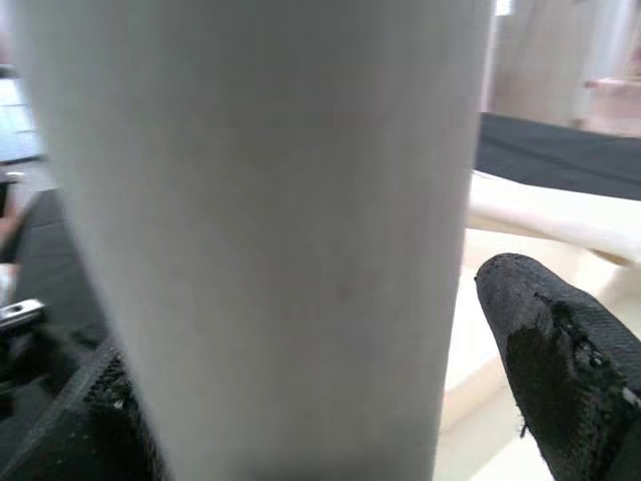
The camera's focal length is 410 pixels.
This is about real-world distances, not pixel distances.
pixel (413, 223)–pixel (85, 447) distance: 5.3 cm
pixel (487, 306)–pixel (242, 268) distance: 6.8 cm
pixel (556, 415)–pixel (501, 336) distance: 2.1 cm
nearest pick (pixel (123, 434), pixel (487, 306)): pixel (123, 434)
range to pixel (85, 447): 5.5 cm
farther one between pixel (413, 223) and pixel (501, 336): pixel (501, 336)
